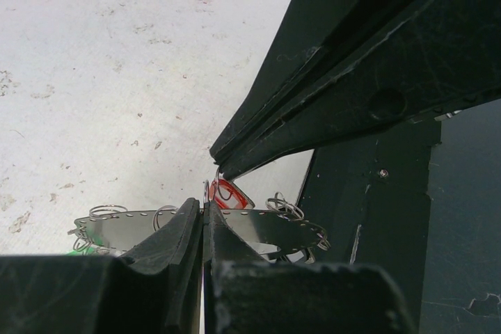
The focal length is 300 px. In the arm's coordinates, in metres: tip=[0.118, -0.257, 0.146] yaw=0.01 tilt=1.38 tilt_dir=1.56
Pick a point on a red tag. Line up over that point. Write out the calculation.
Red tag: pixel (230, 197)
Where the gripper would land: (189, 262)
Offset right in the image ≈ 0.016 m
Offset up in the image ≈ 0.010 m
Image right, in the arm's axes = (cos(yaw), sin(yaw)) = (cos(0.01), sin(0.01)) = (1.000, 0.010)
Image up, in the arm's axes = (-sin(yaw), cos(yaw)) = (-0.010, 1.000)
Move = offset right × image right + offset up × image up = 0.016 × (1.000, 0.010) + 0.010 × (-0.010, 1.000) = (0.016, 0.010) m
Target = tip + move = (0.118, -0.257) + (0.016, 0.010) = (0.134, -0.247) m
Distance to move = √(0.016² + 0.010²) = 0.019 m
Lined up to begin with (within 0.02 m)? 0.019 < 0.02, so yes
